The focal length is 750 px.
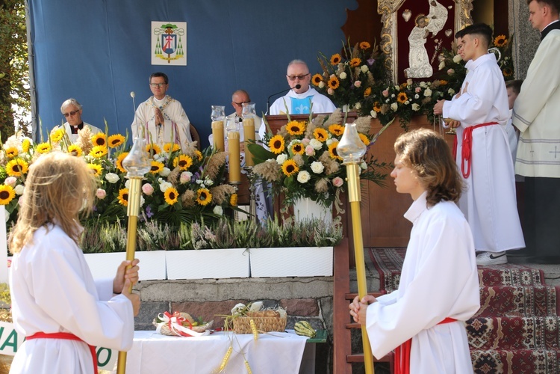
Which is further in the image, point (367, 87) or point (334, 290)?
point (367, 87)

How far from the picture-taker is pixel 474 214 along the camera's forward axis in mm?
5898

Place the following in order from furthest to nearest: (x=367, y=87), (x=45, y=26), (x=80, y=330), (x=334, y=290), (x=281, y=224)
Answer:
(x=45, y=26), (x=367, y=87), (x=281, y=224), (x=334, y=290), (x=80, y=330)

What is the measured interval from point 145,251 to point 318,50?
15.9ft

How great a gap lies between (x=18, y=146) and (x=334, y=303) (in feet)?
9.37

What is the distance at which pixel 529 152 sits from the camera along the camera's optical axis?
6.12 m

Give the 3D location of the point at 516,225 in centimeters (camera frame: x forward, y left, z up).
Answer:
(573, -180, -29)

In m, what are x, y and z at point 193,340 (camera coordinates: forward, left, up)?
(4.68, 0.54, -0.95)

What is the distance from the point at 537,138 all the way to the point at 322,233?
2.12m

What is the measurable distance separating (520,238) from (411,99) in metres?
2.46

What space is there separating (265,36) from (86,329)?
6.97 metres

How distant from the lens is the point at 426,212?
3246 mm

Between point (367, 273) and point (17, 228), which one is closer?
point (17, 228)

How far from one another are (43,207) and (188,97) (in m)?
6.64

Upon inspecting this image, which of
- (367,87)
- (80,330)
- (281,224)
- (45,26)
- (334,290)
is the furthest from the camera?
(45,26)

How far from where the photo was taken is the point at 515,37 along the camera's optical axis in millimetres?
8062

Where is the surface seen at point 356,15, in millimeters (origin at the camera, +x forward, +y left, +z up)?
(9016, -918, 2055)

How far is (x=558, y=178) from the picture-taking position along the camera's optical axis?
604 cm

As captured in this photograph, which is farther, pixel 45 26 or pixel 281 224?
pixel 45 26

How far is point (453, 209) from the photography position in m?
3.22

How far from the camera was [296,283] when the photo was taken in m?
5.18

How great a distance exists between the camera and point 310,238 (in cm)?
519

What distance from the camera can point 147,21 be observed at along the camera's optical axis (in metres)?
9.48
